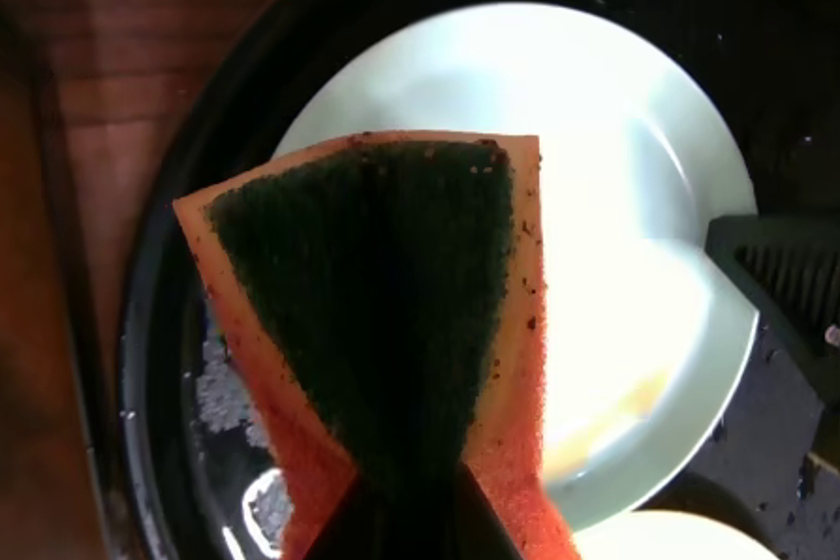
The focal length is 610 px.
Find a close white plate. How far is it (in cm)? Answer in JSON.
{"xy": [502, 68], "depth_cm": 20.9}
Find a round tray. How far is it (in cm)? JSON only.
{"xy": [810, 34], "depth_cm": 23.5}
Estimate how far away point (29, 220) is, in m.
0.188
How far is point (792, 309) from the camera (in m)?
0.189
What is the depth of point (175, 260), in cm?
18.9
